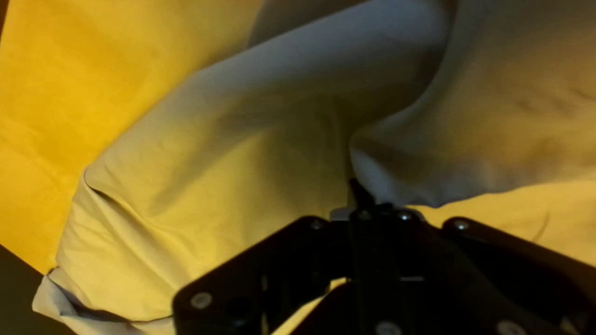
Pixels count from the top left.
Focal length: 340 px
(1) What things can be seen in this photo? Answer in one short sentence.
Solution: A rumpled pale cloth, the yellowish surface under it and a black gripper are in view.
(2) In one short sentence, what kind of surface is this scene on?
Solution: It is on a flat, yellowish surface with a dark area beyond its edge.
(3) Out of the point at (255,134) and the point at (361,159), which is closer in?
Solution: The point at (361,159)
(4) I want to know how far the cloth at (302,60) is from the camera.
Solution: 0.167 m
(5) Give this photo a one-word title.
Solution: Fabric
